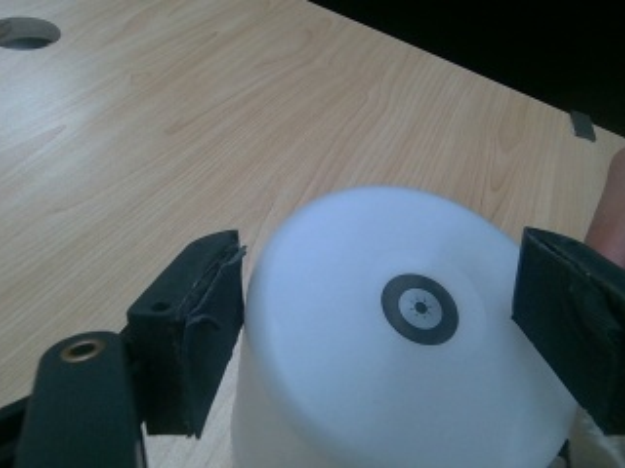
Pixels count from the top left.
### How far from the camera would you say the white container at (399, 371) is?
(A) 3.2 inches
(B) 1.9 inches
A

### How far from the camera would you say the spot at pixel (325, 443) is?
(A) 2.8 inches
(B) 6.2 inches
A

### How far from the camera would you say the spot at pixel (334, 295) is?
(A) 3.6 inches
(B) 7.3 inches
A

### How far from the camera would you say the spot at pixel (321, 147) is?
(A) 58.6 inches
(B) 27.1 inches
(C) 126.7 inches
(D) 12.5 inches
D

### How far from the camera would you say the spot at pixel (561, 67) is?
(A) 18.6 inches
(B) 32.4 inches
A

